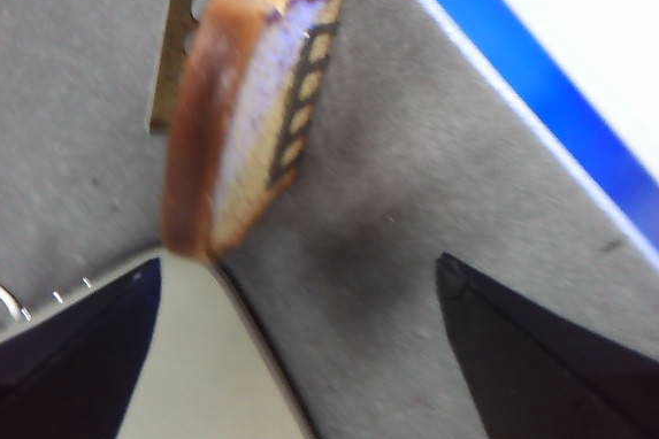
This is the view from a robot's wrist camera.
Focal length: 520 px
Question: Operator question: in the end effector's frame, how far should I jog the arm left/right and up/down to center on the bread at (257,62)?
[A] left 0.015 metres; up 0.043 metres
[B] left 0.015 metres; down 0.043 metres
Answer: A

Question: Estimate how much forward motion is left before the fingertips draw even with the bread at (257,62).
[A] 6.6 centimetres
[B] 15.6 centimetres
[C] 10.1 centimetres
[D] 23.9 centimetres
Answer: A

